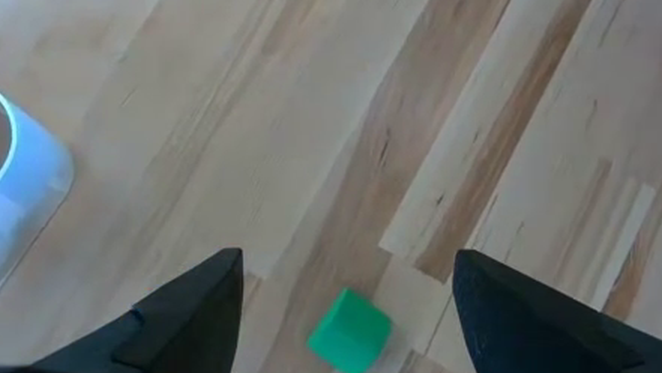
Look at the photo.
1. How far does the small green block near 350,331 lie from the point of view of this shot?
It's roughly 253 millimetres from the lens.
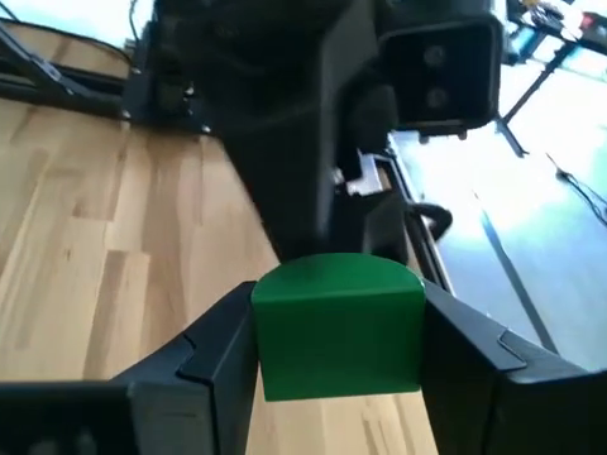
2. How far does the green block near 338,325 lie from the point of view of this shot?
It's roughly 88 millimetres from the lens.
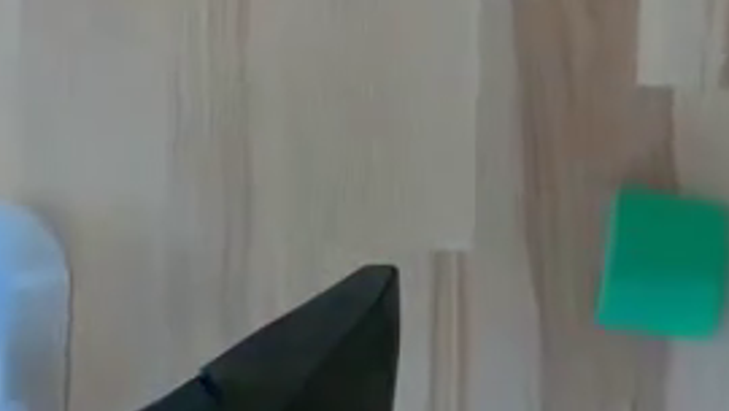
3. How far does the spot at pixel 533,41 lie from the point of view of this shot?
It's roughly 239 millimetres from the lens.
